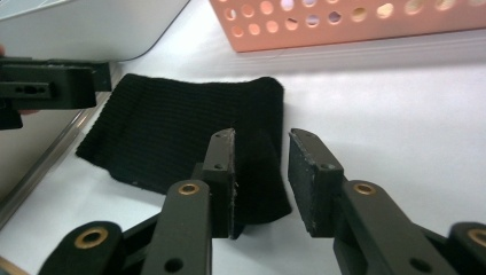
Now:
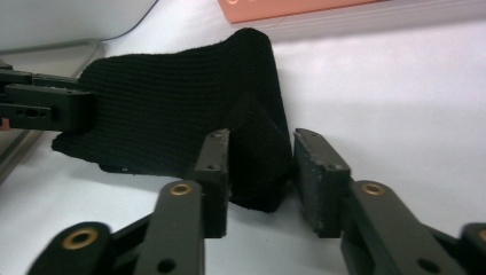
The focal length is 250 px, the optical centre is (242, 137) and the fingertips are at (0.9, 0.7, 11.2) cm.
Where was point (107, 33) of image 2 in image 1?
[125, 55]
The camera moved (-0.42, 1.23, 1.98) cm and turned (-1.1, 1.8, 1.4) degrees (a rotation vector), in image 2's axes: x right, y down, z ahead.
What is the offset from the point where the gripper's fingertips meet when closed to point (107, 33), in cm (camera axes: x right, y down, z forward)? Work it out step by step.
Same point in image 1: (125, 55)
Lens distortion: small
Corrected for the turn = (125, 55) rotated by (1.1, -1.8, -1.4) degrees = (112, 51)
Disparity in y = 51 - 33 = 18 px
Pixels from centre = 51 - 137 = -86 px
Depth = (focal length * move down - pixels from centre * move ahead) / disparity = (250 * 1.23 - (-86) * 1.98) / 18 = (307.5 - (-170.28)) / 18 = 477.78 / 18 = 26.5 cm
Right of the camera = (x - centre x) * depth / focal length = (107 - 242) * 26.5 / 250 = -14.3 cm
Down from the camera = (y - centre y) * depth / focal length = (33 - 137) * 26.5 / 250 = -11.0 cm
Offset = (right, down, depth) - fingertips = (-14.3, -11.0, 26.5) - (0.9, 0.7, 11.2) = (-15.2, -11.7, 15.3) cm
Between the fingers? no
